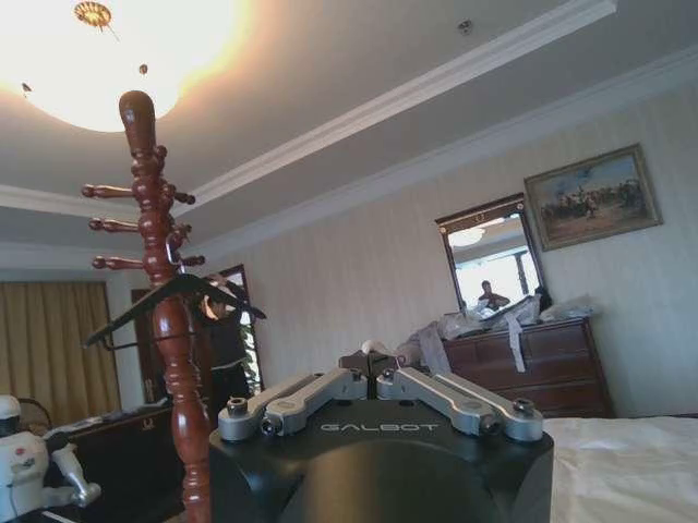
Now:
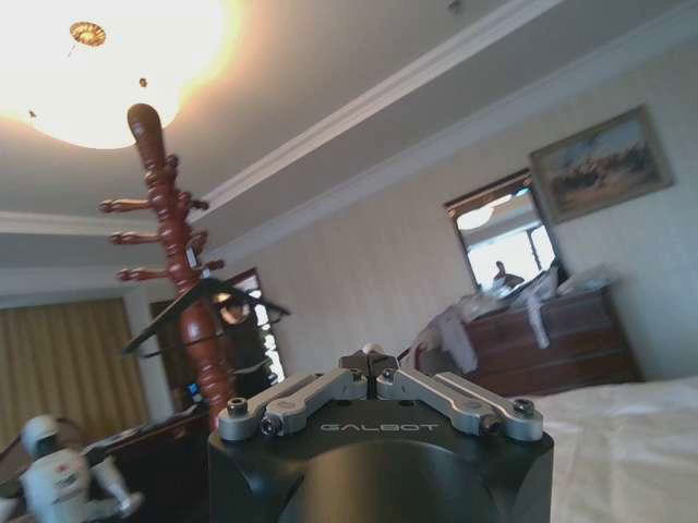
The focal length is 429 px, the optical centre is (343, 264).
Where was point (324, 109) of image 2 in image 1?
[326, 114]
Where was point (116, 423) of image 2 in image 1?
[84, 409]
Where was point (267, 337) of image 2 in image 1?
[248, 335]
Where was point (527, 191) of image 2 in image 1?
[519, 215]
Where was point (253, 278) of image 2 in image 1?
[239, 275]
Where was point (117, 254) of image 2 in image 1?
[99, 237]
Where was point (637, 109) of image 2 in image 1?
[633, 146]
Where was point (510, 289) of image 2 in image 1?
[494, 310]
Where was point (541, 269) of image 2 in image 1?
[526, 294]
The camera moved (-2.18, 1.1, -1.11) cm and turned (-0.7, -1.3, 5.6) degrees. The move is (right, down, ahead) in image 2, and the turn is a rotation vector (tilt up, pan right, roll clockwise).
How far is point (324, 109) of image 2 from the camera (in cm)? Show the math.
Same point in image 1: (326, 114)
Lens distortion: small
Without the rotation = (326, 114) rotated by (0.7, 1.3, -5.6) degrees = (321, 110)
Parallax in x = 321 - 324 = -3 px, too small to triangulate
Depth by eye ~ 306.4 cm
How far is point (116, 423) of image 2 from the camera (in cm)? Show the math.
Same point in image 1: (84, 409)
Lens distortion: small
Without the rotation = (84, 409) rotated by (0.7, 1.3, -5.6) degrees = (113, 425)
Parallax in x = 113 - 116 = -3 px, too small to triangulate
Depth by eye ~ 489.6 cm
